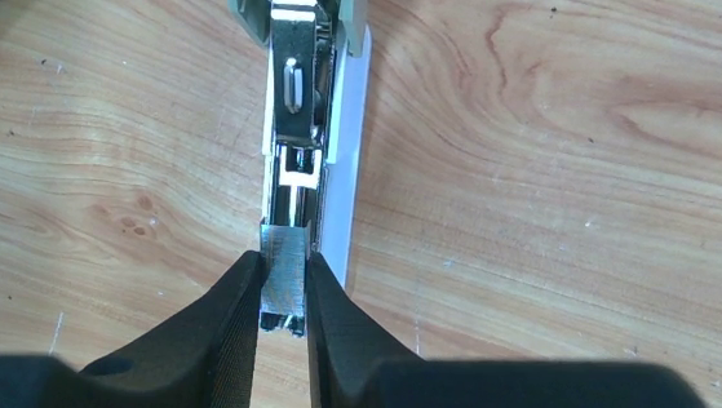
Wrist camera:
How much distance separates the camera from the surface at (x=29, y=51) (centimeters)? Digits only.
18.4

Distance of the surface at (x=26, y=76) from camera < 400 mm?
Yes

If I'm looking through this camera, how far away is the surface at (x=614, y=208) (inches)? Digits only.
7.0

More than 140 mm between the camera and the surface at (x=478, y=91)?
Yes

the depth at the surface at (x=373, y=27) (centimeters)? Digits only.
17.0

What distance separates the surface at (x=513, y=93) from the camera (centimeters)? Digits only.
17.1

